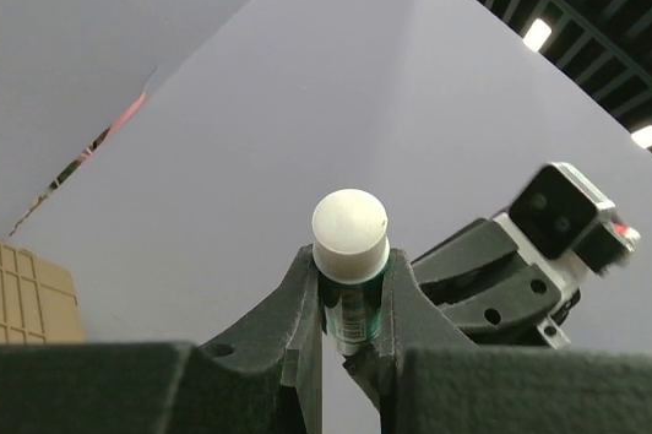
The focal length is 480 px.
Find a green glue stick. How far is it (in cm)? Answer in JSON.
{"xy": [352, 248], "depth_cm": 11.3}
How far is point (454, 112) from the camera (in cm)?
83.6
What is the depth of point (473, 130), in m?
0.830
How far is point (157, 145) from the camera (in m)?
0.885
